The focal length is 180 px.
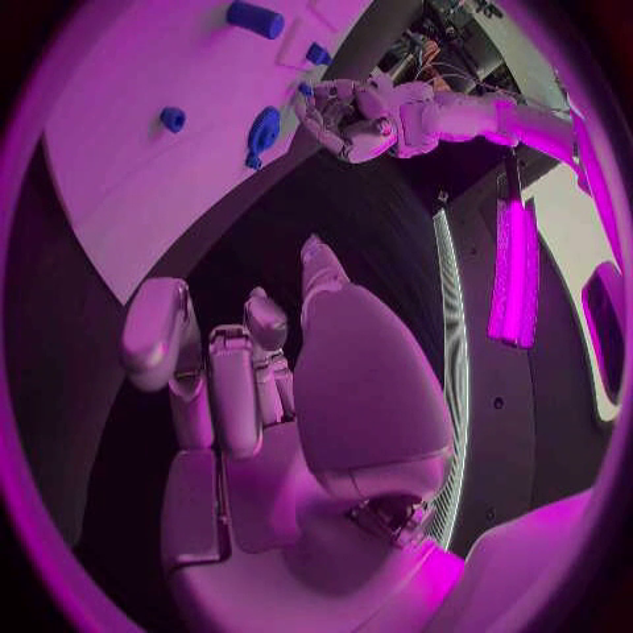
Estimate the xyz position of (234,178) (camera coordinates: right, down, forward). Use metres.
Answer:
(-0.122, -0.171, 0.230)

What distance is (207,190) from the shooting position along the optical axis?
188 mm

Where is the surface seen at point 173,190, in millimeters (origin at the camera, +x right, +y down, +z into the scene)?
(-139, -100, 128)

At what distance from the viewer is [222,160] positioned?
17.4 cm

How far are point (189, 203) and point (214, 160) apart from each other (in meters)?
0.052

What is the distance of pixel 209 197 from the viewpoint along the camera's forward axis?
7.87 inches

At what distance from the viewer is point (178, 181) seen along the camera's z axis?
0.128m

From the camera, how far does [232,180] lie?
9.01 inches

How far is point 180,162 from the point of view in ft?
0.374

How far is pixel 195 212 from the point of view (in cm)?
19.3

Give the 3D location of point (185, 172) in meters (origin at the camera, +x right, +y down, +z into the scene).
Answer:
(-0.128, -0.115, 0.129)

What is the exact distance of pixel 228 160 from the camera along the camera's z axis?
7.32 inches

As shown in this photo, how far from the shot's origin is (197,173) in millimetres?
148
